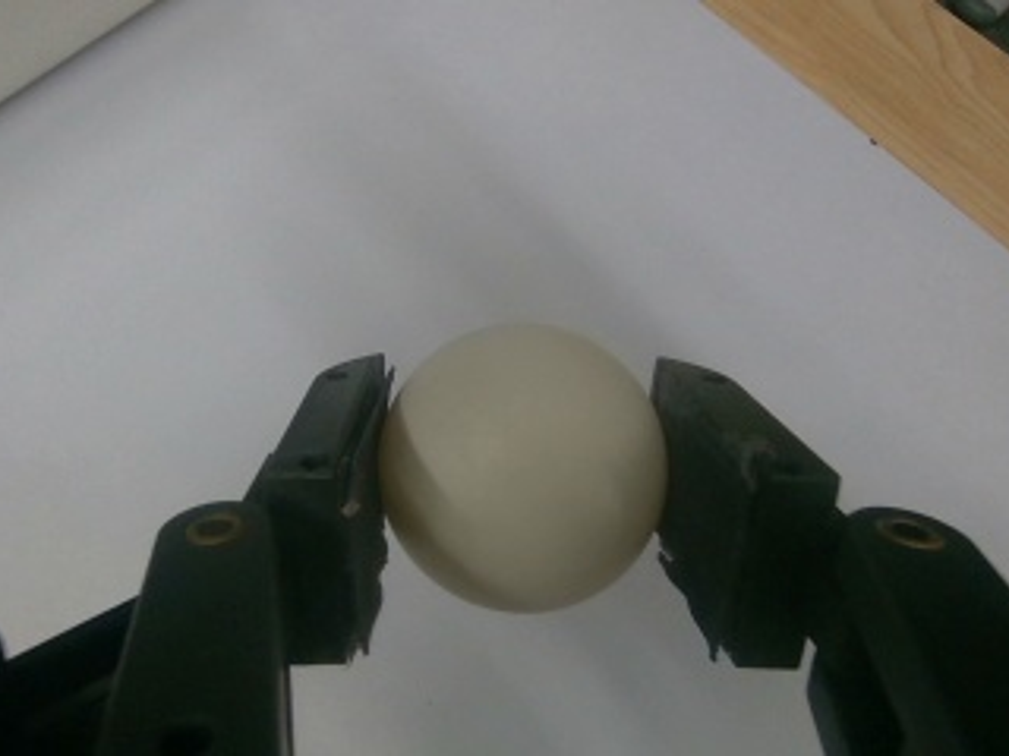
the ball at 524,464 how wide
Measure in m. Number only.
0.036
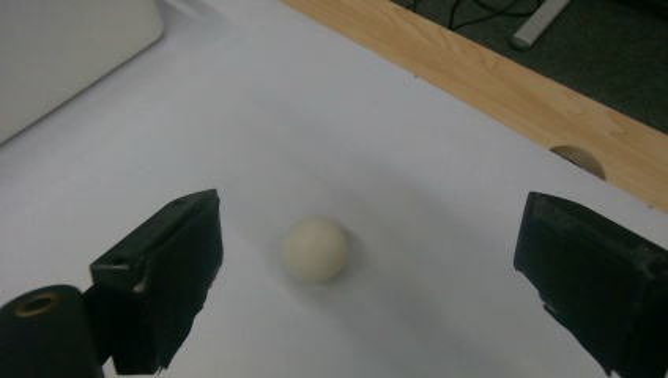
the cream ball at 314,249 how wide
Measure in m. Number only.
0.041
